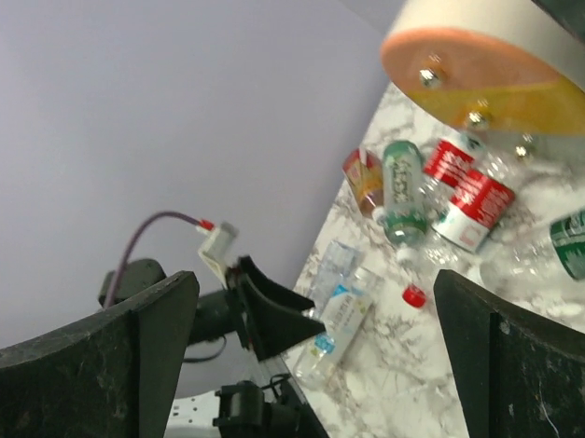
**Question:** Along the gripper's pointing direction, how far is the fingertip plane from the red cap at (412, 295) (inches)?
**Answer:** About 7.4 inches along the axis.

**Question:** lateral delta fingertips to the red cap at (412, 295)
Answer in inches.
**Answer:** 4.5 inches to the right or so.

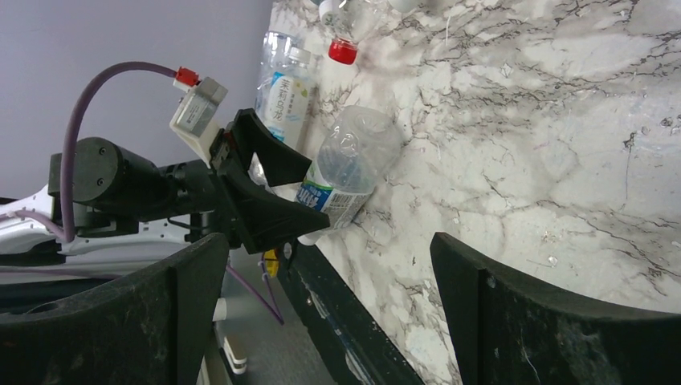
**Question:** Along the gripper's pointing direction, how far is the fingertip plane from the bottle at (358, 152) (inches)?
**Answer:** About 6.7 inches along the axis.

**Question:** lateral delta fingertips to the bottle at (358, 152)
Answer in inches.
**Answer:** 0.9 inches to the right or so.

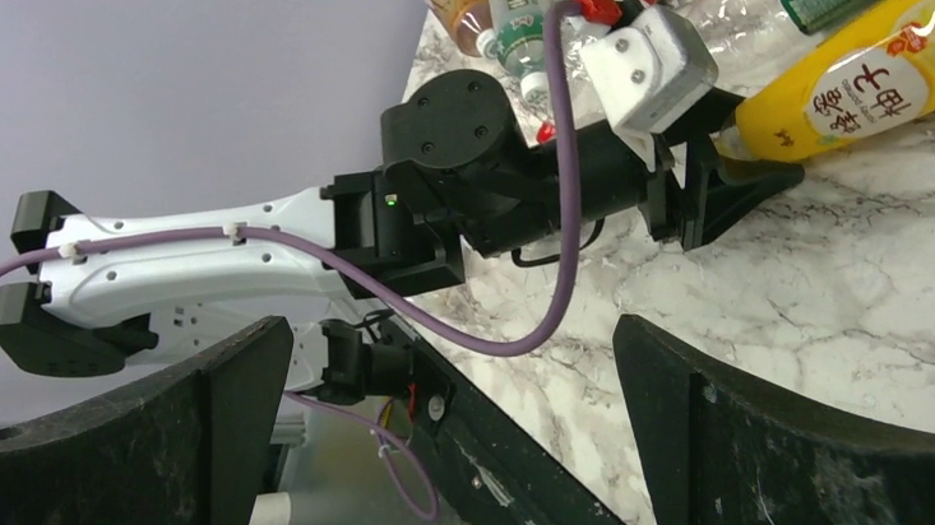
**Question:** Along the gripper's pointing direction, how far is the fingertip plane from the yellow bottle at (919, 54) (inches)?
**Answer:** About 6.1 inches along the axis.

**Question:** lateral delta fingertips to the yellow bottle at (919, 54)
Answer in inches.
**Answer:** 8.6 inches to the right or so.

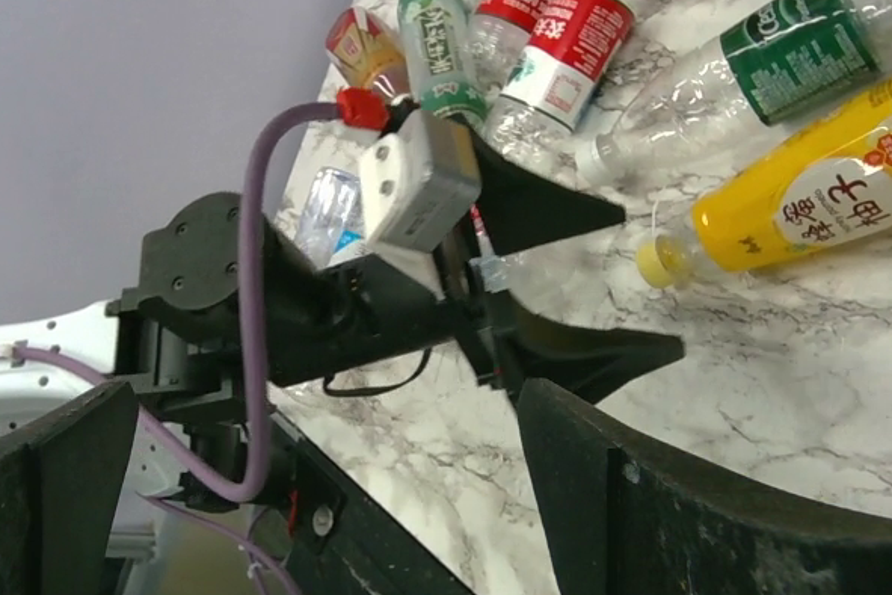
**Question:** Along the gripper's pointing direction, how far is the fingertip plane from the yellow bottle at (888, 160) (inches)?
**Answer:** About 6.0 inches along the axis.

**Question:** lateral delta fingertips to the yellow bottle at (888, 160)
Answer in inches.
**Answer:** 9.8 inches to the right or so.

